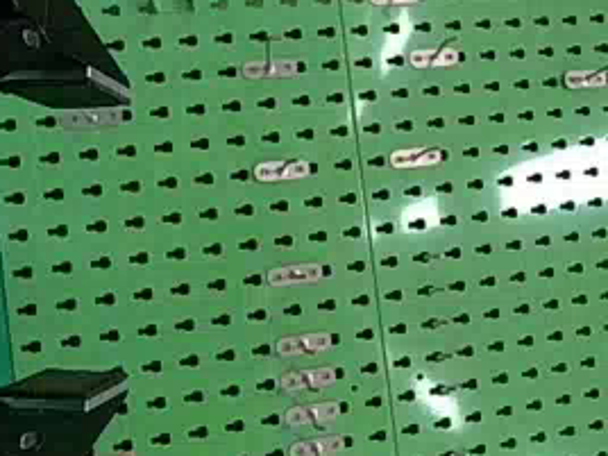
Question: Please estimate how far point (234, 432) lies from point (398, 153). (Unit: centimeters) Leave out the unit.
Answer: 47.0

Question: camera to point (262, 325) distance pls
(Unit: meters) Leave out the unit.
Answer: 0.705

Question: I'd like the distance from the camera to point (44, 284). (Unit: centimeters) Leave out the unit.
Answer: 68.0

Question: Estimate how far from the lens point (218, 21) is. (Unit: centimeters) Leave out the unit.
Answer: 71.3

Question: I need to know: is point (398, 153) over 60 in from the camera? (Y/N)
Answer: N

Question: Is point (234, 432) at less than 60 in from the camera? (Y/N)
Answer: Y

